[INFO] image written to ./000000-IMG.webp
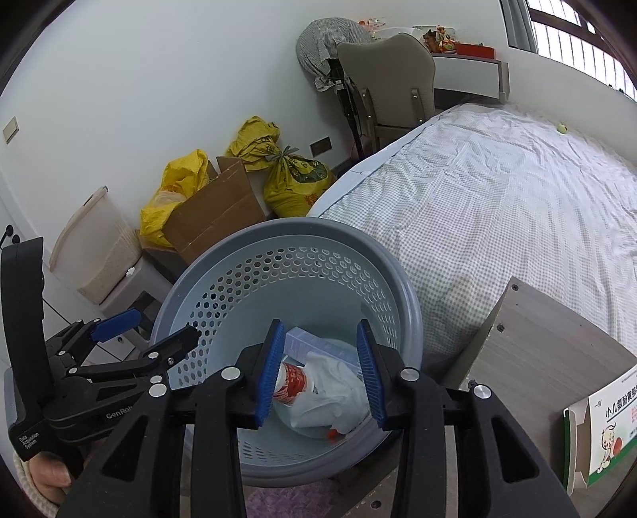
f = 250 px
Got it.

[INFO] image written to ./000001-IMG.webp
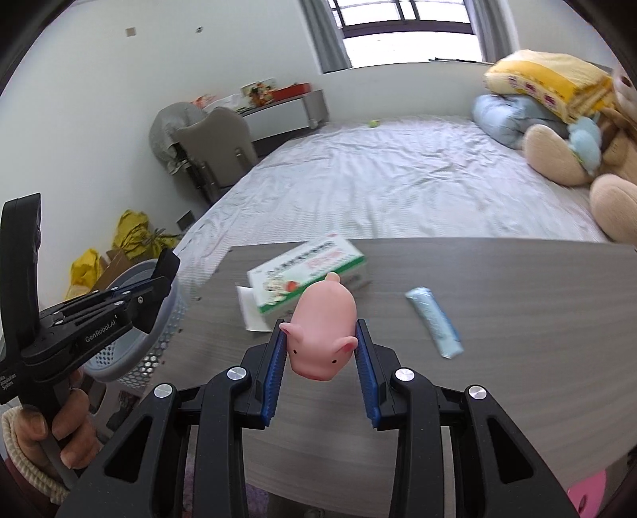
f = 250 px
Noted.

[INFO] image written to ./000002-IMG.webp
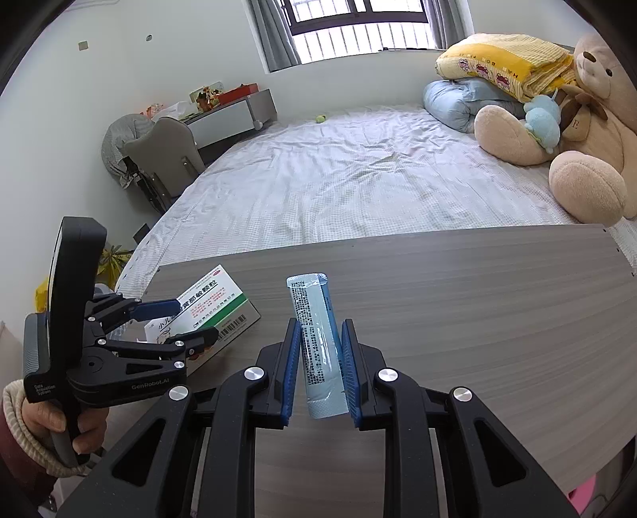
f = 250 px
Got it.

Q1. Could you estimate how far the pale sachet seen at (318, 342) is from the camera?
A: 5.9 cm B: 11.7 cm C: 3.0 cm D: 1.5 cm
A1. B

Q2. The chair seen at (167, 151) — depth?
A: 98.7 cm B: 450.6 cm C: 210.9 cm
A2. A

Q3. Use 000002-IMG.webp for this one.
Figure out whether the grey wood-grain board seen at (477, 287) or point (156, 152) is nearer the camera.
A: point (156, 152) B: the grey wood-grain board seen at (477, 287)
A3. B

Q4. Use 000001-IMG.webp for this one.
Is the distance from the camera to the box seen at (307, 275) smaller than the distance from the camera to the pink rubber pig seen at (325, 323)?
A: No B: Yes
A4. A

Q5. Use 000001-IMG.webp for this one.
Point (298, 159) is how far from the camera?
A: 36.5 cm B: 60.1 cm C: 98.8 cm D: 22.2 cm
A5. C

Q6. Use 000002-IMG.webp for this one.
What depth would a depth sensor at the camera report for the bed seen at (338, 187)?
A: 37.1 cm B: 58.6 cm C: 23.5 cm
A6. B

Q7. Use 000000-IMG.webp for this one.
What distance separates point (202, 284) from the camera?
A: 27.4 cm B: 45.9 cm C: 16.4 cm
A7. A

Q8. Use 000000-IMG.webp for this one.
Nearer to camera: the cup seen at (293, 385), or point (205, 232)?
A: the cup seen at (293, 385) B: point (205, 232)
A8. A

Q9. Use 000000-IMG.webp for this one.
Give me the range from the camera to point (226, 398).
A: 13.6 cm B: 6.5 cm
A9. B

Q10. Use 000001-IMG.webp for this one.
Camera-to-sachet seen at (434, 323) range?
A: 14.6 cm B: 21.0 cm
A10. B

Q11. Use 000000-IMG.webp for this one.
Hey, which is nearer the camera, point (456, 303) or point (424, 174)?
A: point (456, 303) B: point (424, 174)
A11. A

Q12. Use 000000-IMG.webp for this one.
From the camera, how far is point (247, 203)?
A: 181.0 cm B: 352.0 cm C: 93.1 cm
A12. C

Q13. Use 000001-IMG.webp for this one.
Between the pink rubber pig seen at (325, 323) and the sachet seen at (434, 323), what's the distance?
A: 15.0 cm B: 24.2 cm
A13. A

